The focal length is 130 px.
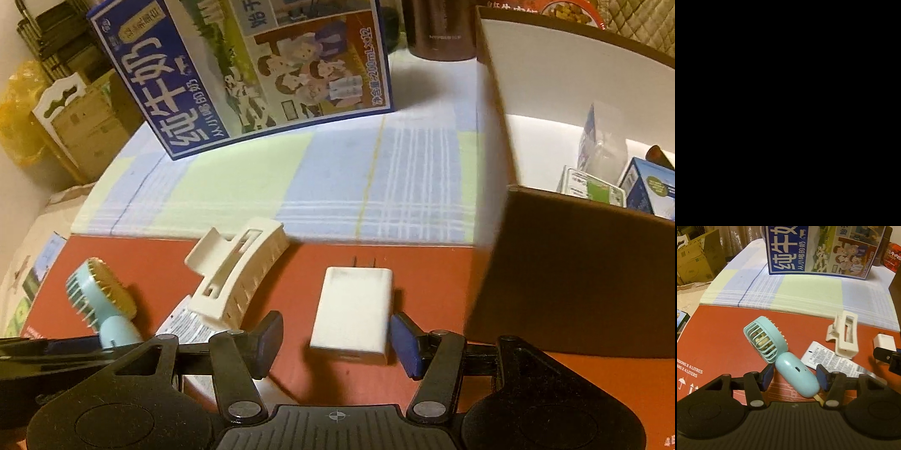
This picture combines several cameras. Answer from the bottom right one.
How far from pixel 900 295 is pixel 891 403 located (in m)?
0.32

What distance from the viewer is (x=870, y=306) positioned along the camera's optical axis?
0.824 ft

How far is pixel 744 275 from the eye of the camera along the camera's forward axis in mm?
307

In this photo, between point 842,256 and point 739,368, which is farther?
point 842,256

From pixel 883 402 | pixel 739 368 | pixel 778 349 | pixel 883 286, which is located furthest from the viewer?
pixel 883 286

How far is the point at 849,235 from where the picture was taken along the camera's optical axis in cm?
19.1

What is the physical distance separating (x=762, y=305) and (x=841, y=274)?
0.738ft

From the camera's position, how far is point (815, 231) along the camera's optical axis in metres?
0.20

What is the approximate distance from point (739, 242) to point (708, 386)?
5.503ft

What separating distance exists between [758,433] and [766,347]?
0.12 m

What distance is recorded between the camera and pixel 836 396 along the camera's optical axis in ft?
0.22

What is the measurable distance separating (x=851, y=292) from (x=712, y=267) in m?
1.01

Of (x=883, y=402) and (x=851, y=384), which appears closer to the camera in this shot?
(x=883, y=402)

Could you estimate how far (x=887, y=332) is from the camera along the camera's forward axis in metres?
0.22

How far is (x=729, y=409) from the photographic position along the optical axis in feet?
0.17

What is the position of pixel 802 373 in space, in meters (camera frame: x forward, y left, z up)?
(0.146, -0.015, -0.042)

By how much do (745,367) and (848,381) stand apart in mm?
152

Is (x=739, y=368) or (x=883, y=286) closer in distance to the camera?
(x=739, y=368)

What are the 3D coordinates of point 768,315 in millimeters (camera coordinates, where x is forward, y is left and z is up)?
(241, 39, 43)

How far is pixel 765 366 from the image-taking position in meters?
0.19

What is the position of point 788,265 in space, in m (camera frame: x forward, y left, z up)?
(0.278, 0.003, 0.177)

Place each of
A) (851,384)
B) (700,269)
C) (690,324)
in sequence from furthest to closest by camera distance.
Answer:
(700,269)
(690,324)
(851,384)

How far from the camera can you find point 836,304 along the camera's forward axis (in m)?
0.25
